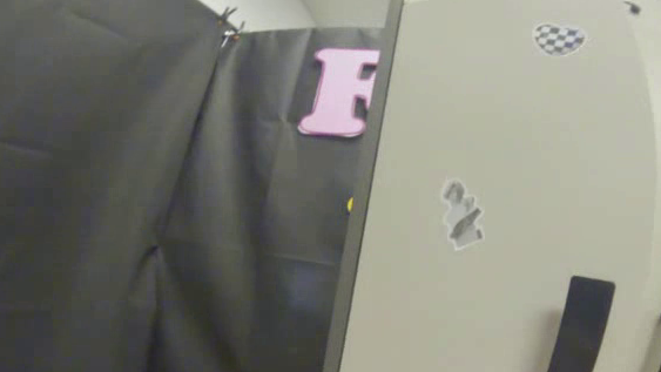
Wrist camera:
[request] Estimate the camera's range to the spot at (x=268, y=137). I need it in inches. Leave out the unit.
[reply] 43.2
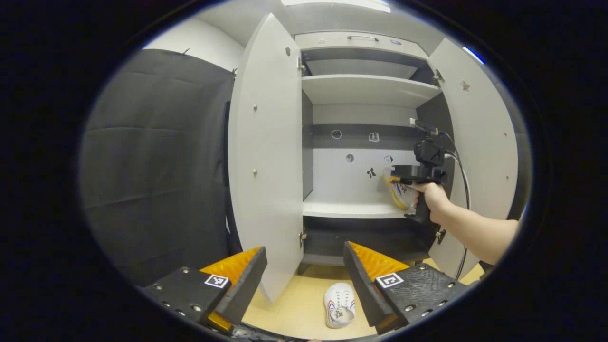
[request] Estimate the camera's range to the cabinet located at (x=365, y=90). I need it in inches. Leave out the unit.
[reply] 13.8
